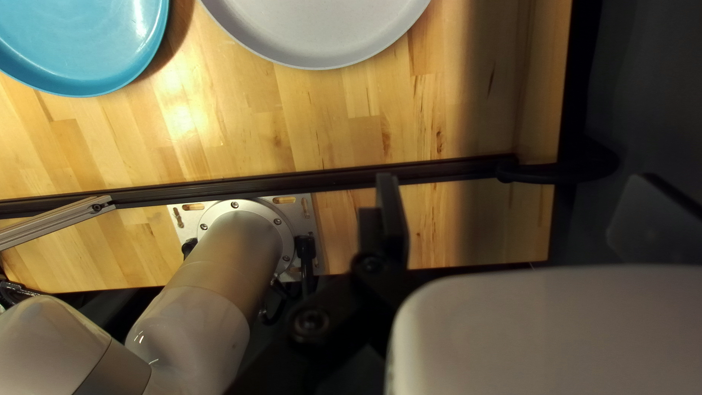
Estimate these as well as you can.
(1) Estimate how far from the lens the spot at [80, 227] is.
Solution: That's 52.5 centimeters.
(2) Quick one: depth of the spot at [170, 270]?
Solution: Its depth is about 54.9 centimeters.
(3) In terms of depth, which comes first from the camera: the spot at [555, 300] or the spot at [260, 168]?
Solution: Should be the spot at [555, 300].
